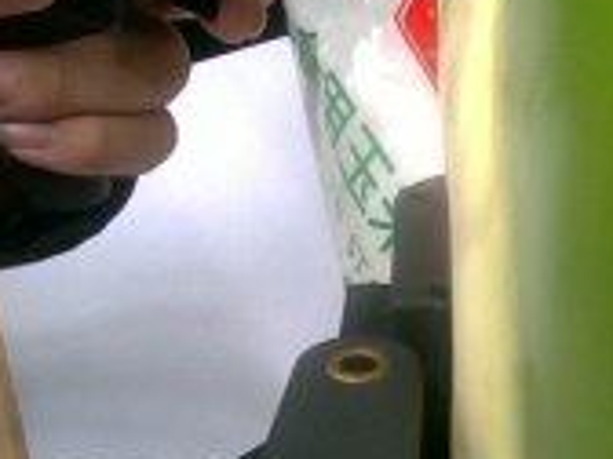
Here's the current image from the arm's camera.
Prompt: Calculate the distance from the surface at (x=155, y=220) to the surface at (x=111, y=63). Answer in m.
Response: 0.283 m

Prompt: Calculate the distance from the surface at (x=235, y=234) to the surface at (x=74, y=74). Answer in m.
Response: 0.262 m

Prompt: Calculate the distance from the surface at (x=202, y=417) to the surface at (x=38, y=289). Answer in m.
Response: 0.130 m

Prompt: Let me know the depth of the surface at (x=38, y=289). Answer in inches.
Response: 16.9 in

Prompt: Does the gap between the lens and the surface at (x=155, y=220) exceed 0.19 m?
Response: yes

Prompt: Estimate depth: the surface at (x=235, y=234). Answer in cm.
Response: 44.3 cm

